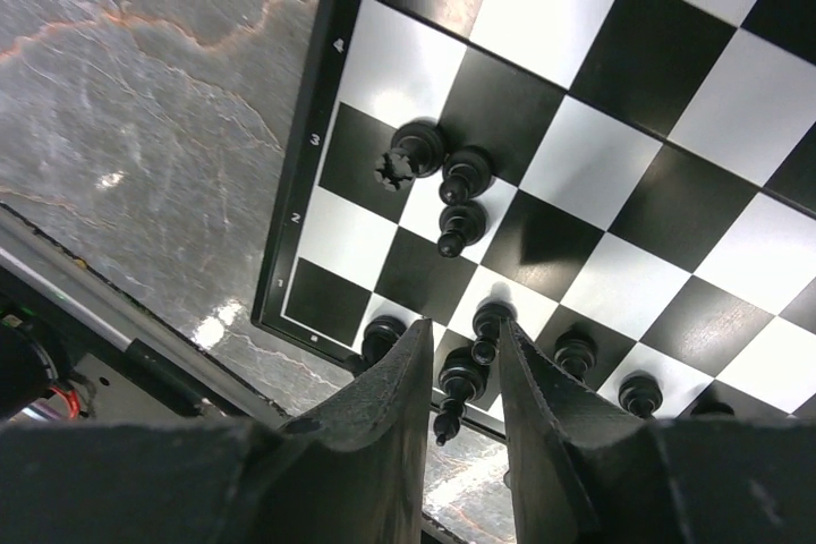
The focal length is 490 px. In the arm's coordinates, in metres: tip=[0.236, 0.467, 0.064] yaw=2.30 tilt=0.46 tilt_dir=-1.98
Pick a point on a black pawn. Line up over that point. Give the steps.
Black pawn: at (468, 176)
Spot straight below the gripper: (483, 283)
Error right in the image: about -0.002 m
Error up in the image: about 0.042 m
Image right, in the arm's axes = (cos(yaw), sin(yaw)) = (cos(2.30), sin(2.30)) = (-0.666, 0.746)
Image up, in the arm's axes = (-sin(yaw), cos(yaw)) = (-0.746, -0.666)
Move = error right * image right + error up * image up = -0.002 * (-0.666, 0.746) + 0.042 * (-0.746, -0.666) = (-0.030, -0.029) m
New position = tip + move = (0.236, 0.467) + (-0.030, -0.029) = (0.206, 0.438) m
Distance to move = sqrt((-0.030)^2 + (-0.029)^2) = 0.042 m
Lined up before moving (within 0.02 m)? 0.042 >= 0.02, so no
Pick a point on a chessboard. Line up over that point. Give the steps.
Chessboard: at (712, 135)
Spot straight below the gripper: (483, 283)
Error right in the image: about 0.067 m
Error up in the image: about 0.055 m
Image right, in the arm's axes = (cos(yaw), sin(yaw)) = (cos(2.30), sin(2.30)) = (-0.666, 0.746)
Image up, in the arm's axes = (-sin(yaw), cos(yaw)) = (-0.746, -0.666)
Move = error right * image right + error up * image up = 0.067 * (-0.666, 0.746) + 0.055 * (-0.746, -0.666) = (-0.086, 0.013) m
New position = tip + move = (0.236, 0.467) + (-0.086, 0.013) = (0.150, 0.480) m
Distance to move = sqrt((-0.086)^2 + 0.013^2) = 0.087 m
Lined up before moving (within 0.02 m)? 0.087 >= 0.02, so no
